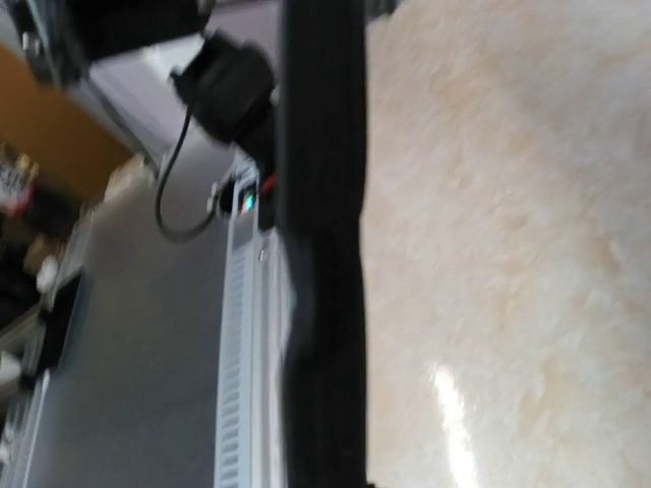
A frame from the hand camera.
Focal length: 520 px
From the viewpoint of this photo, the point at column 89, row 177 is 158 centimeters away.
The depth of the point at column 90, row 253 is 78 centimeters.
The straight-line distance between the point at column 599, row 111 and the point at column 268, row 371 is 33 centimeters.
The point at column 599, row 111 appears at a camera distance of 35 centimeters.
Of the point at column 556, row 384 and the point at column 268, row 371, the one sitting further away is the point at column 268, row 371.
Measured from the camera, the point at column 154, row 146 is 78 centimeters away.
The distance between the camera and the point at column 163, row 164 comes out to 77 centimeters.
